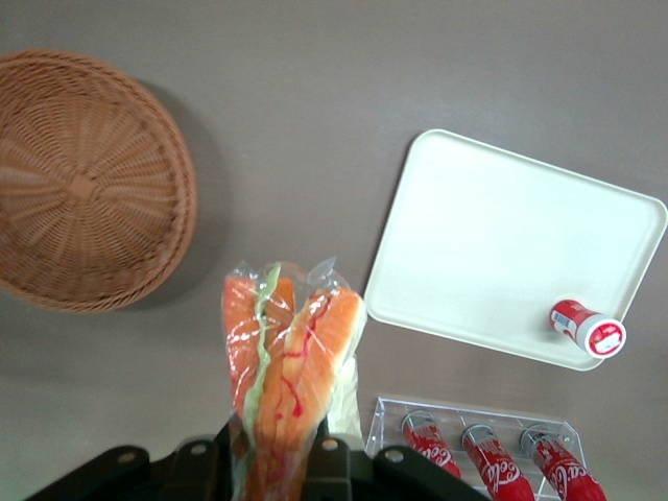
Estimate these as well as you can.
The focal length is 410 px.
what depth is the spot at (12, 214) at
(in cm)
49.6 centimetres

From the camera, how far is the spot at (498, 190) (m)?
0.534 metres

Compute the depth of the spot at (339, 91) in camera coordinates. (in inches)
19.5 inches

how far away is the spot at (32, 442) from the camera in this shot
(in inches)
22.8 inches

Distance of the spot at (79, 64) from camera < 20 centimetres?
no

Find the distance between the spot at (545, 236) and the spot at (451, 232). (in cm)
13.2 centimetres

